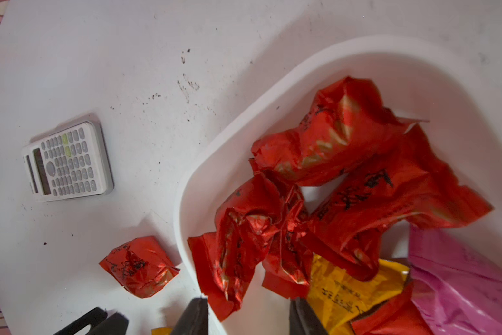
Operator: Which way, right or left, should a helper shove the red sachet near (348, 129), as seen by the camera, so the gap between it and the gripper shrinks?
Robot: left
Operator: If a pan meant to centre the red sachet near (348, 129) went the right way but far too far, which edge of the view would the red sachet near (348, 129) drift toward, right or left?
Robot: left
